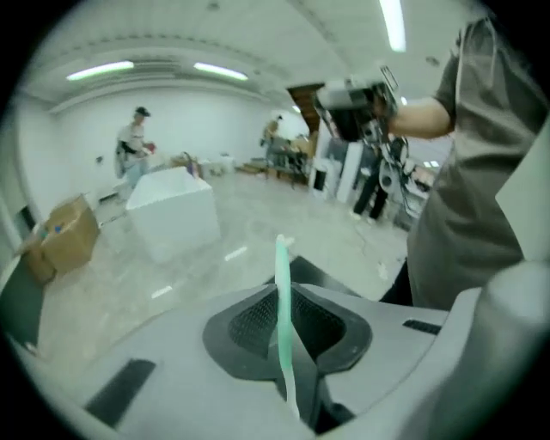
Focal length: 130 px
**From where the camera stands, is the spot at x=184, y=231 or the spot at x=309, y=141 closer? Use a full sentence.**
The spot at x=184, y=231 and the spot at x=309, y=141 differ in depth, and the closer of them is the spot at x=184, y=231.

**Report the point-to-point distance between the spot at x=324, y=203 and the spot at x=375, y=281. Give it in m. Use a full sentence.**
The distance separating the spot at x=324, y=203 and the spot at x=375, y=281 is roughly 1.78 m.

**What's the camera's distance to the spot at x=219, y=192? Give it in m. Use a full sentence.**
The estimated depth of the spot at x=219, y=192 from the camera is 2.48 m.

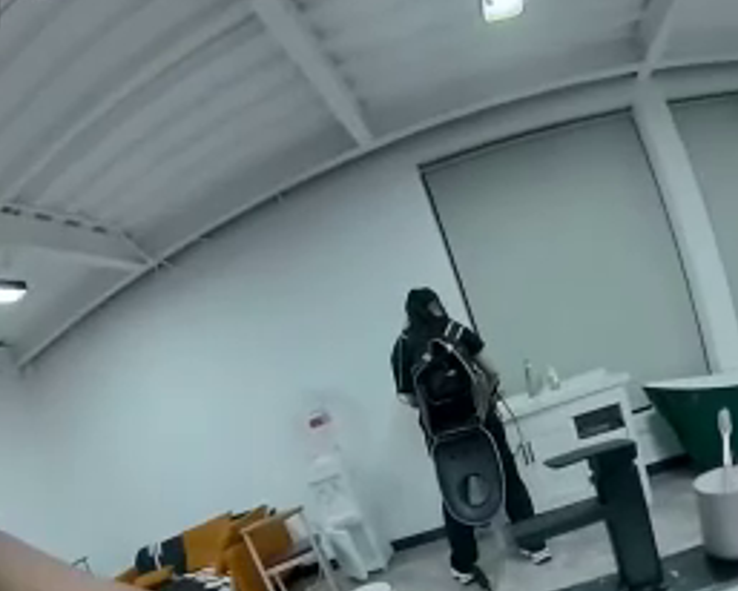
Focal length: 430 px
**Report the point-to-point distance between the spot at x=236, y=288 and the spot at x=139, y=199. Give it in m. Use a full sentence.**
The distance separating the spot at x=236, y=288 and the spot at x=139, y=199 is roughly 0.92 m.

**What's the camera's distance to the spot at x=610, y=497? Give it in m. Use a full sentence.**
The estimated depth of the spot at x=610, y=497 from the camera is 0.36 m.

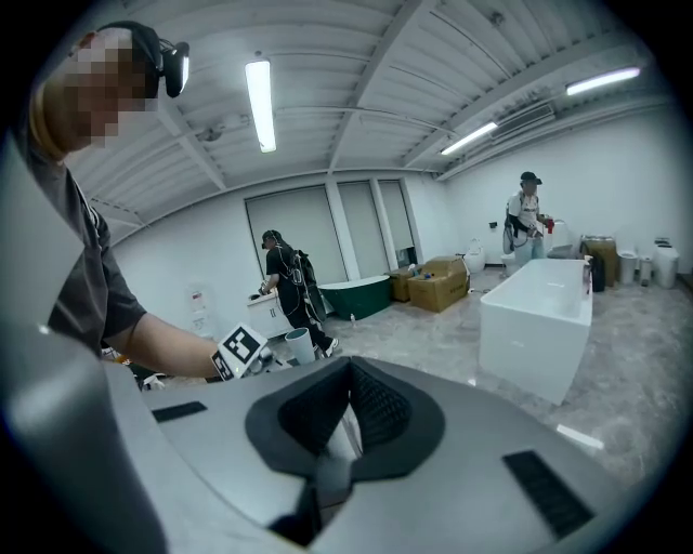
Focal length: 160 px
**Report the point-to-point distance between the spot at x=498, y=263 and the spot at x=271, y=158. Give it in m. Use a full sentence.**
The distance separating the spot at x=498, y=263 and the spot at x=271, y=158 is roughly 5.17 m.

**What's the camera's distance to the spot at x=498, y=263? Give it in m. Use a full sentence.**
The estimated depth of the spot at x=498, y=263 from the camera is 3.12 m.

